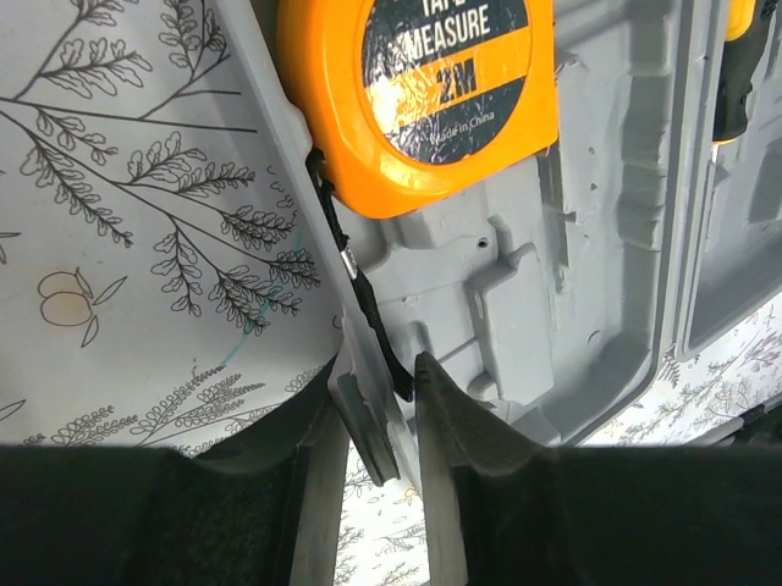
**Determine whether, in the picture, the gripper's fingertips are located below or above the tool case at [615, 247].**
Below

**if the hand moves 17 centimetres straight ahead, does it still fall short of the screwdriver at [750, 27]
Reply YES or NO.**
NO

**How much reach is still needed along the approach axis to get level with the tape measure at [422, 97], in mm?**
Approximately 10 millimetres

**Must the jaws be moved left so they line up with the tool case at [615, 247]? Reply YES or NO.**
NO

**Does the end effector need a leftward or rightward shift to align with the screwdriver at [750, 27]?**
Right

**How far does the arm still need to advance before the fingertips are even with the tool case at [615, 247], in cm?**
Approximately 4.9 centimetres

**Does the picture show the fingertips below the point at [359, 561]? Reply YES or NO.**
NO

